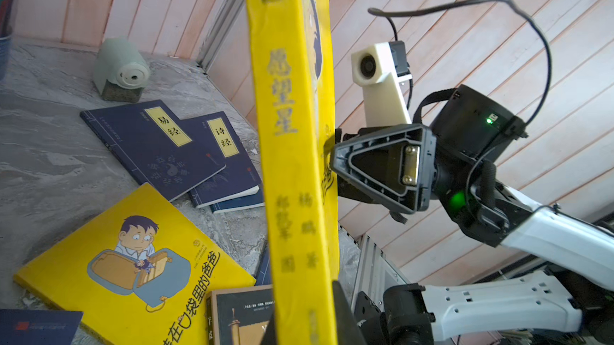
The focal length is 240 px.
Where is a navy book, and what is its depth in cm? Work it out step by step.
Position in the image: (141, 132)
Endpoints: (123, 165), (177, 118)
Size in the image = √((177 - 123)² + (165 - 118)²) = 72 px
Real size ≈ 12.7 cm
Distance from the camera = focal length · real size / size in the image = 240 · 12.7 / 72 = 42.3 cm
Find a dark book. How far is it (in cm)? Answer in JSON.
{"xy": [233, 183], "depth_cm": 44.0}
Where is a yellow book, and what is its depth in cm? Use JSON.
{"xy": [134, 270], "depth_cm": 27.3}
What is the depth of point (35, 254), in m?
0.240
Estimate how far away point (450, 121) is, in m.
0.248
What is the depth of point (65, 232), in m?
0.266
